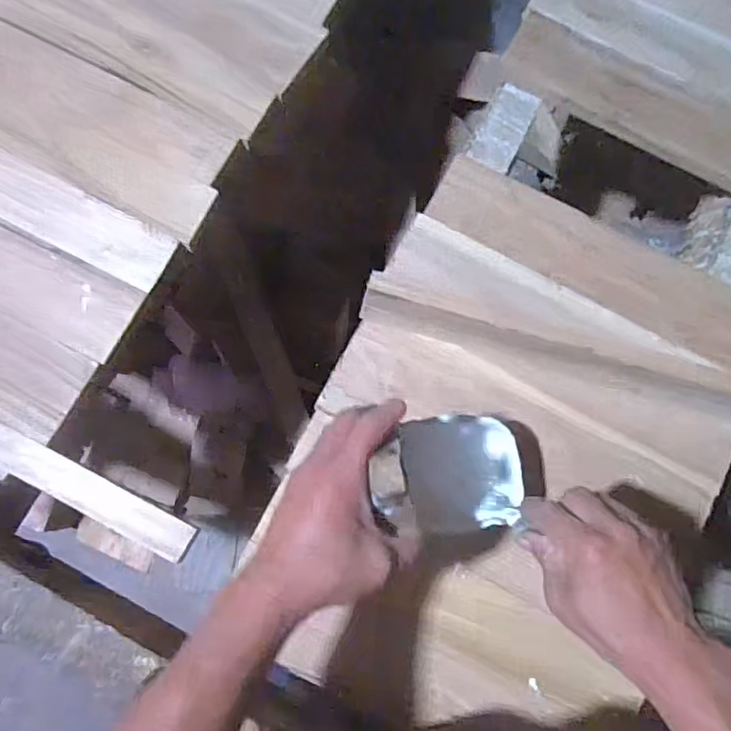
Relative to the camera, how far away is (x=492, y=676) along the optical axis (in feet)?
1.785

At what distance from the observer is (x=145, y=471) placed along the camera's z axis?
1207 mm

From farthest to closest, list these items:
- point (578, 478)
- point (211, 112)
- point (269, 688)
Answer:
1. point (211, 112)
2. point (578, 478)
3. point (269, 688)

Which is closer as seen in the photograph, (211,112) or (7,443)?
(7,443)

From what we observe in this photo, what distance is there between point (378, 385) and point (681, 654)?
1.102 ft

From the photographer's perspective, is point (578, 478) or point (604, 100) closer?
point (578, 478)

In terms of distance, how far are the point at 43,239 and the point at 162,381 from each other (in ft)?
1.952

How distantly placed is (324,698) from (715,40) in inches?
33.12

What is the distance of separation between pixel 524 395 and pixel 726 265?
308 mm

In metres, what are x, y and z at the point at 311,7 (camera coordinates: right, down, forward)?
(-0.066, -0.431, 0.699)

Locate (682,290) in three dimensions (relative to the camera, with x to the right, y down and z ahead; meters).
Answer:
(0.348, -0.082, 0.654)

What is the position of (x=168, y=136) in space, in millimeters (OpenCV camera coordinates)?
(-225, -260, 647)

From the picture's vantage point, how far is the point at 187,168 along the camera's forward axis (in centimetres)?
63.6

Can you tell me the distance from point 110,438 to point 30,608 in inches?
30.32

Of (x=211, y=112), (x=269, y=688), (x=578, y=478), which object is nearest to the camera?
(x=269, y=688)

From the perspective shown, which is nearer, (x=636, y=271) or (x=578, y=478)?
(x=578, y=478)

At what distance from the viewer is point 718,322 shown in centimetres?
64.5

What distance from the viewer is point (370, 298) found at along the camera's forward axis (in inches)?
21.64

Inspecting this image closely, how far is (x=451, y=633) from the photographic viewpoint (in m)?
0.544

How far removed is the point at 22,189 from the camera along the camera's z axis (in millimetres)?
621

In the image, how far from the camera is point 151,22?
68.0cm

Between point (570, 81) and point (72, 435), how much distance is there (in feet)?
3.549

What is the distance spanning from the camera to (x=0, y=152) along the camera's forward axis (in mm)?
631
